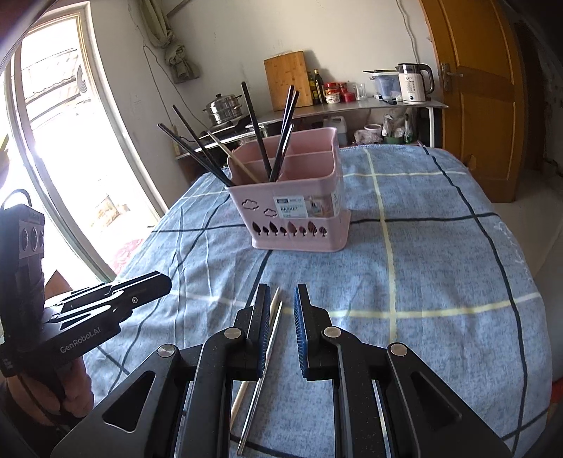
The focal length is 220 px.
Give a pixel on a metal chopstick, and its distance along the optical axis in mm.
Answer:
[255,395], 170 mm

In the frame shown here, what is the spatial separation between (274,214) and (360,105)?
1.12 meters

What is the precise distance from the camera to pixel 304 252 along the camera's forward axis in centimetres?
30.4

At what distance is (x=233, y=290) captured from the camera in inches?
11.18

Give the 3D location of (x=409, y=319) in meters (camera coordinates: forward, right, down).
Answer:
(0.181, 0.132, 0.084)

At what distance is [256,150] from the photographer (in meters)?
0.32

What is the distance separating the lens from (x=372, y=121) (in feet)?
4.42

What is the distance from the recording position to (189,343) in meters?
0.23

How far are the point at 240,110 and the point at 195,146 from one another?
442 millimetres

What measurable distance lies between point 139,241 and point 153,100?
1564mm

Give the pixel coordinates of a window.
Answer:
[53,158]

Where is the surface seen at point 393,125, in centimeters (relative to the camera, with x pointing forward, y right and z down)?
(119.9, 78.1, -76.2)

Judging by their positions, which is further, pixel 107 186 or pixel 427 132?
pixel 107 186

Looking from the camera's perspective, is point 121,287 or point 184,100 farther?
point 184,100

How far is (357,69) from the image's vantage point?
3.667 ft

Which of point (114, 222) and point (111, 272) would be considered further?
point (114, 222)

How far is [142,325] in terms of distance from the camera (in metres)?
0.27

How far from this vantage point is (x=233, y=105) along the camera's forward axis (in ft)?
4.23

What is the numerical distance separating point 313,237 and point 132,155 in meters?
1.50
